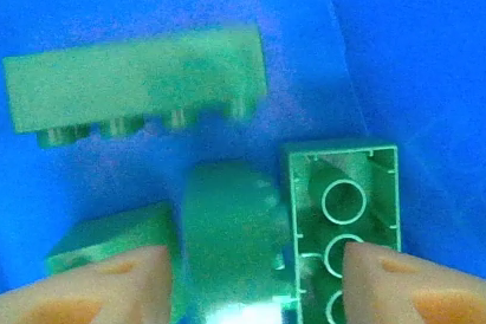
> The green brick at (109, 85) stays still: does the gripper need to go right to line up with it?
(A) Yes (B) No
B
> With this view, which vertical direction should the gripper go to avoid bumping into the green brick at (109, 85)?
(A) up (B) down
B
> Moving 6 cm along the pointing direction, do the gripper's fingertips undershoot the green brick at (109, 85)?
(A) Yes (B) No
B
